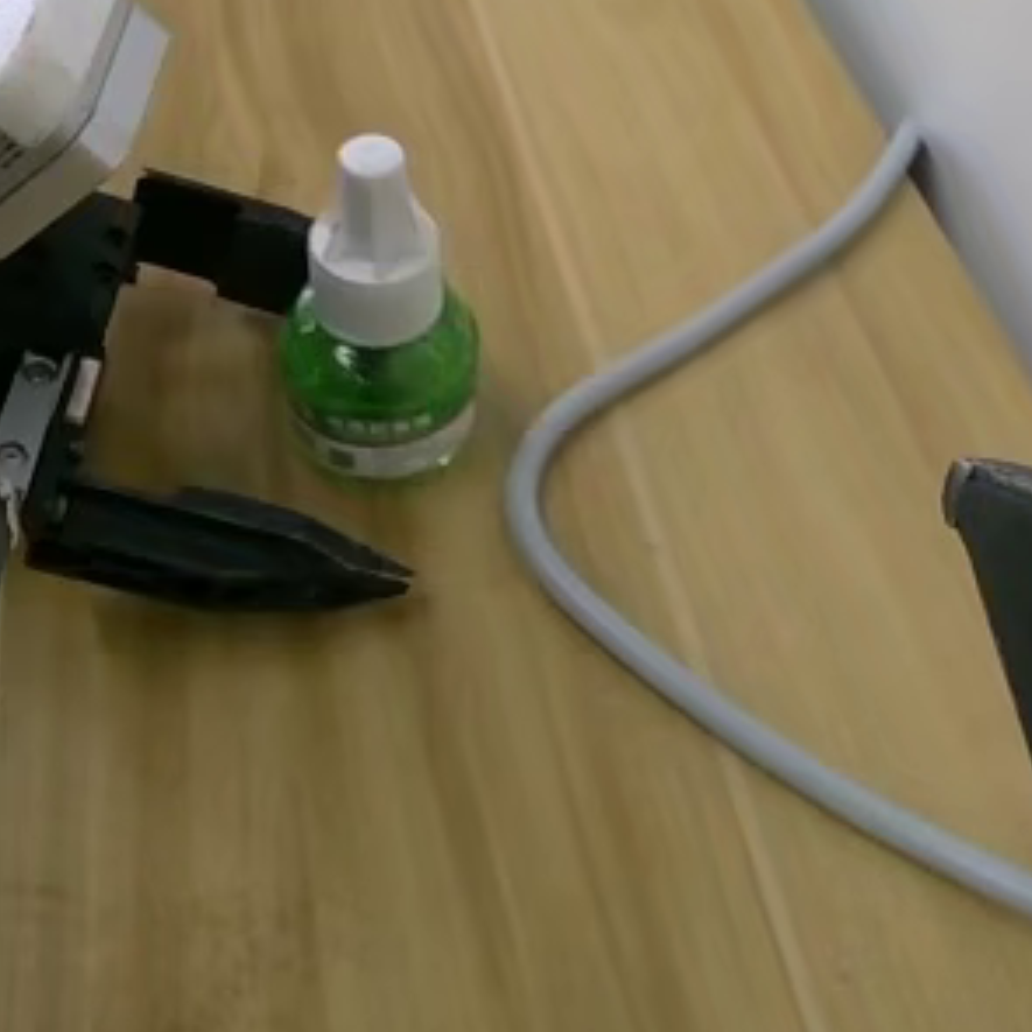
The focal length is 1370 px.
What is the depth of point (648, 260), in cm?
35.9
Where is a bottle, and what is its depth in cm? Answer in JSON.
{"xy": [379, 355], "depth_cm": 28.9}
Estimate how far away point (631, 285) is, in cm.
35.3
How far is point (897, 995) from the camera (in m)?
0.243
